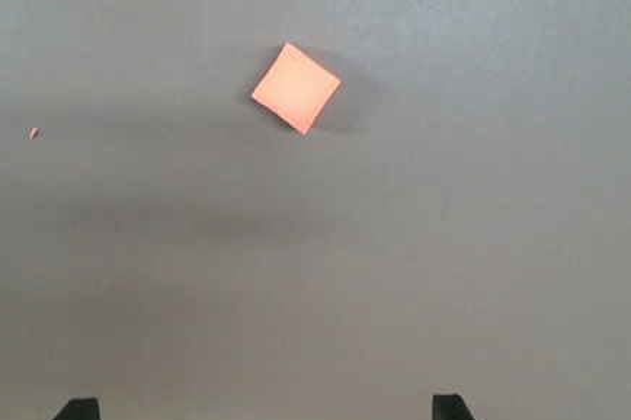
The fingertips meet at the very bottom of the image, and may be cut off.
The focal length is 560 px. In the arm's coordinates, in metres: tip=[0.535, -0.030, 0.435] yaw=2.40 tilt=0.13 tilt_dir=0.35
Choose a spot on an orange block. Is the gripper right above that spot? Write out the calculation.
Orange block: at (297, 87)
Spot straight below the gripper: (316, 157)
Gap right in the picture ≈ -0.016 m
Gap up in the picture ≈ 0.075 m
Picture right, in the arm's axes = (cos(yaw), sin(yaw)) = (cos(2.40), sin(2.40)) = (-0.737, 0.675)
Picture up, in the arm's axes = (-sin(yaw), cos(yaw)) = (-0.675, -0.737)
Move = gap right × picture right + gap up × picture up = -0.016 × (-0.737, 0.675) + 0.075 × (-0.675, -0.737) = (-0.039, -0.066) m
Target = tip + move = (0.535, -0.030) + (-0.039, -0.066) = (0.496, -0.096) m
Length of the move = √((-0.039)² + (-0.066)²) = 0.077 m
Lined up (within 0.02 m)? 0.077 ≥ 0.02, so no
